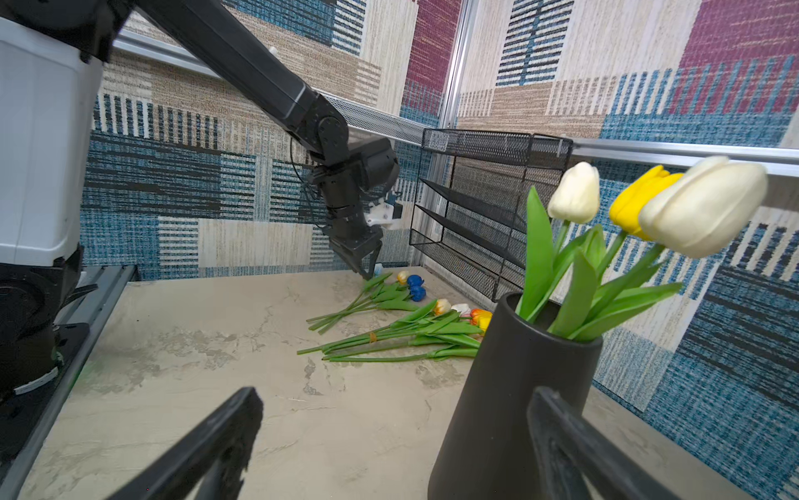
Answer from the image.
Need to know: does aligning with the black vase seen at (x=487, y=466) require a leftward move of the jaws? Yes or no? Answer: No.
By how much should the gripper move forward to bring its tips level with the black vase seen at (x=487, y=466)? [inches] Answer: 2.2 in.
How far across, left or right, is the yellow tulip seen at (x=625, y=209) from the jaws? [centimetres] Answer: Right 16.0 cm.
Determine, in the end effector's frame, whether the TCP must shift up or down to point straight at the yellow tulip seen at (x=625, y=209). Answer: Up.
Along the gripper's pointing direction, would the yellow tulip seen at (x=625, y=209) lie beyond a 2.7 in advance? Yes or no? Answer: Yes.
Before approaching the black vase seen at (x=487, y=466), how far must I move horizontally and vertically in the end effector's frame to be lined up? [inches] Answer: Right 2.8 in; down 5.7 in.
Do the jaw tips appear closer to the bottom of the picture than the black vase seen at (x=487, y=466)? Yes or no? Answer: No.
